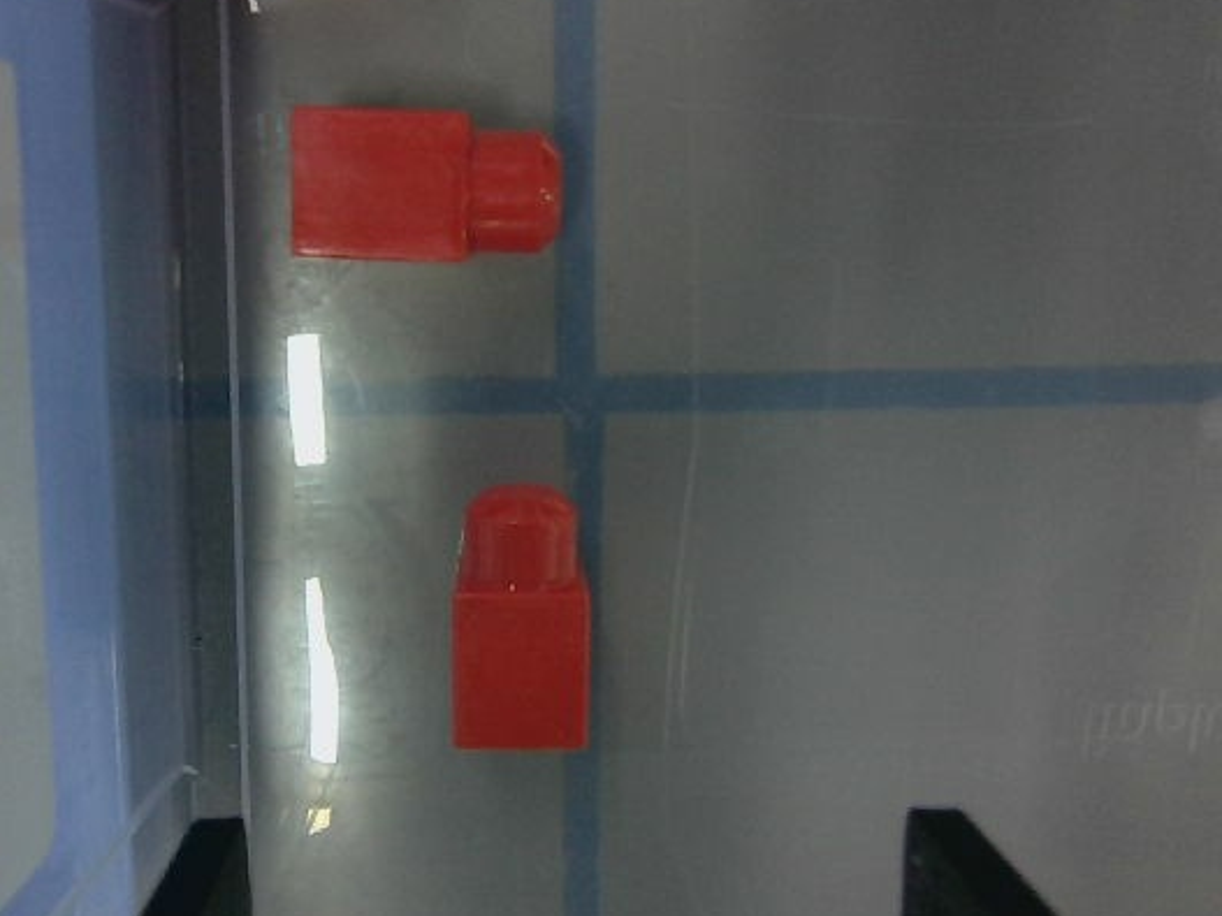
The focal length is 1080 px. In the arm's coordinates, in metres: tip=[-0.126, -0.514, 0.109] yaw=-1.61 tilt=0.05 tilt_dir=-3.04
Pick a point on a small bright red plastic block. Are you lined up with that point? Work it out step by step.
Small bright red plastic block: at (522, 622)
Where the gripper would land: (541, 648)
Error right in the image ~ -0.004 m
Error up in the image ~ 0.006 m
Image right, in the arm's axes = (cos(yaw), sin(yaw)) = (cos(-1.61), sin(-1.61)) = (-0.039, -0.999)
Image up, in the arm's axes = (-sin(yaw), cos(yaw)) = (0.999, -0.039)
Move = error right * image right + error up * image up = -0.004 * (-0.039, -0.999) + 0.006 * (0.999, -0.039) = (0.006, 0.004) m
New position = tip + move = (-0.126, -0.514) + (0.006, 0.004) = (-0.120, -0.510) m
Distance to move = sqrt(0.006**2 + 0.004**2) = 0.007 m
Lined up (within 0.02 m)? 0.007 < 0.02, so yes
